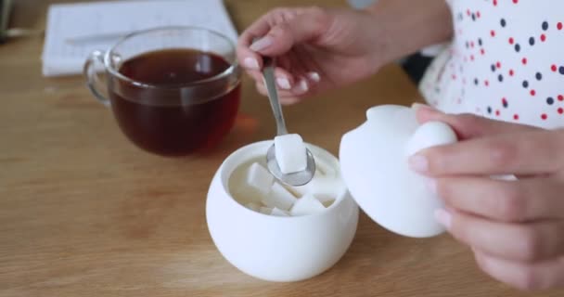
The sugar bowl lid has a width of 0.077 meters.
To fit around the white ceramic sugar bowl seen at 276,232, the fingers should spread 0.094 meters.
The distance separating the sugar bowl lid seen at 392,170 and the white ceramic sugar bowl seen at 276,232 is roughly 0.090 meters.
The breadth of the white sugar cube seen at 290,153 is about 0.020 meters.
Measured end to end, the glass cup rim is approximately 0.102 meters.
